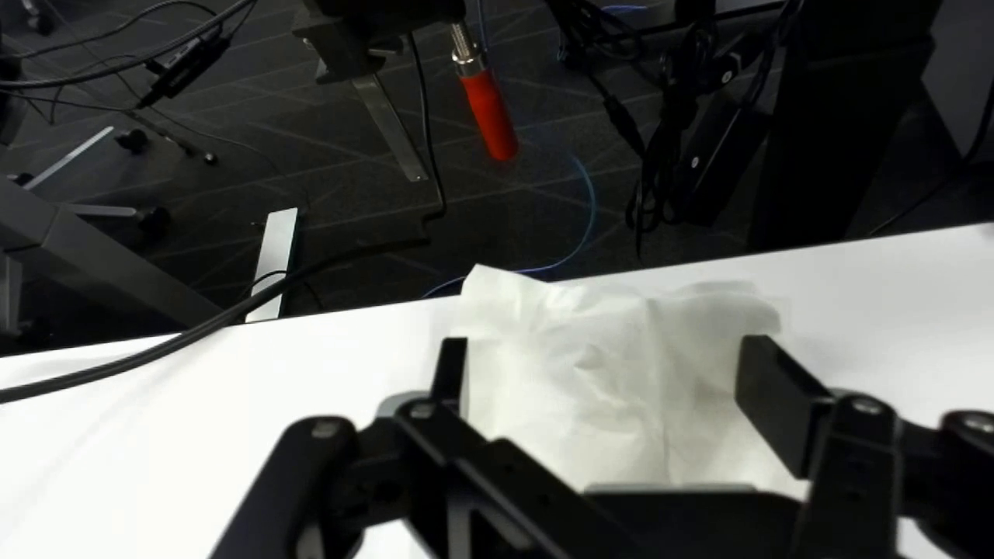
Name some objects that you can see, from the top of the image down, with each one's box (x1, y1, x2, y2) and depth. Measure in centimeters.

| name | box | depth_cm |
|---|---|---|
| black cable bundle | [626, 20, 718, 257] | 46.8 |
| red handled clamp | [451, 21, 518, 161] | 37.3 |
| black power adapter | [137, 28, 231, 109] | 69.5 |
| black power adapter | [669, 91, 771, 227] | 47.8 |
| white tissue paper | [451, 266, 805, 496] | 16.9 |

